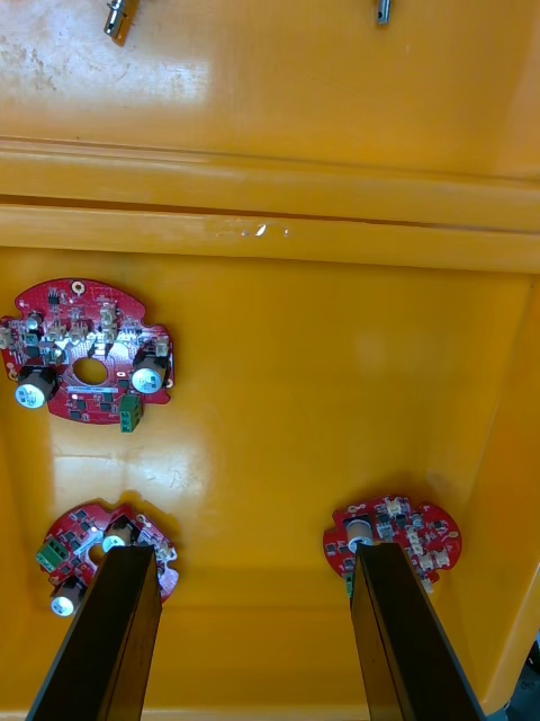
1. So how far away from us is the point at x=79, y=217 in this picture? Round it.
Around 16 centimetres.
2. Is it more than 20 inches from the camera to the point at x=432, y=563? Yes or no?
No
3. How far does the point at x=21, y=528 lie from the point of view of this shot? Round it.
Maybe 29 centimetres.
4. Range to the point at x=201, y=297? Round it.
Approximately 24 centimetres.
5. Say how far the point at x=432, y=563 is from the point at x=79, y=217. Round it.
About 30 centimetres.
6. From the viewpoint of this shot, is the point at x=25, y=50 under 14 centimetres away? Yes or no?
No
